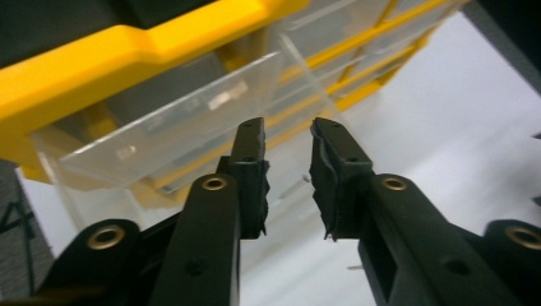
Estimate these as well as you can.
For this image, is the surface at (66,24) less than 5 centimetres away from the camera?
no
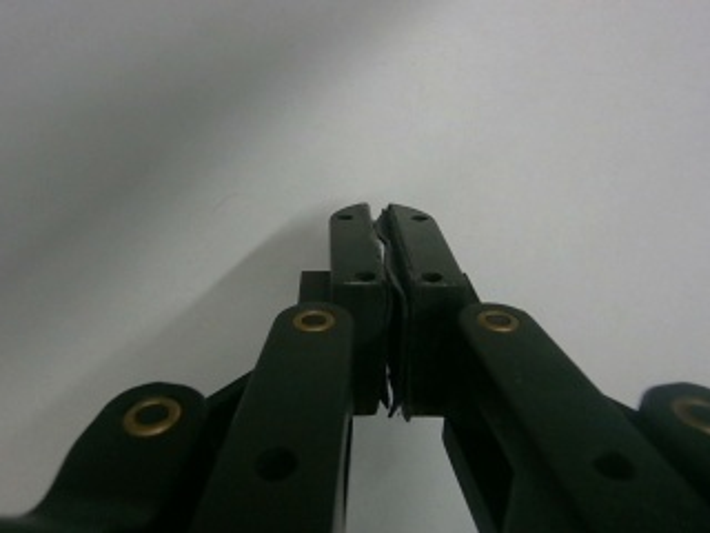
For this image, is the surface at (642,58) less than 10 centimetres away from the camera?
no
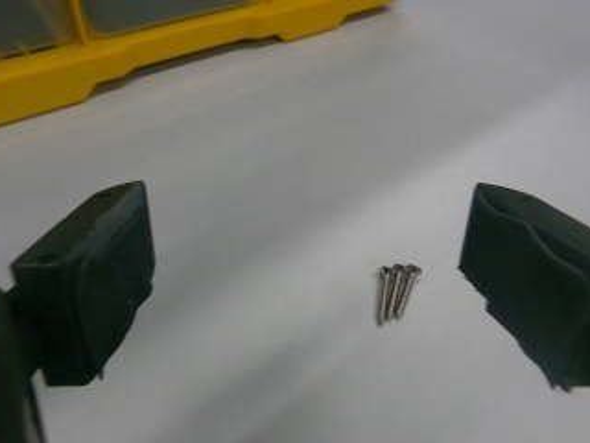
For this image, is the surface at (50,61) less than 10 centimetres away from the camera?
no
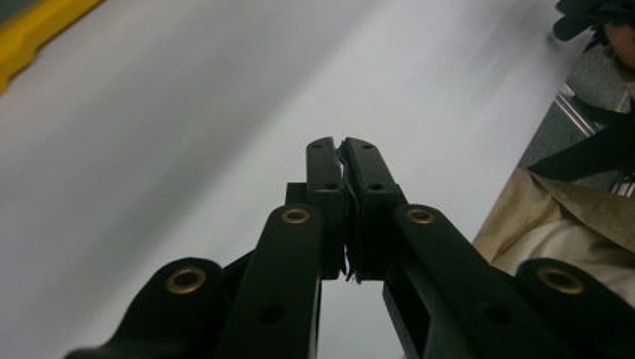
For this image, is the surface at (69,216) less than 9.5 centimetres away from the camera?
no
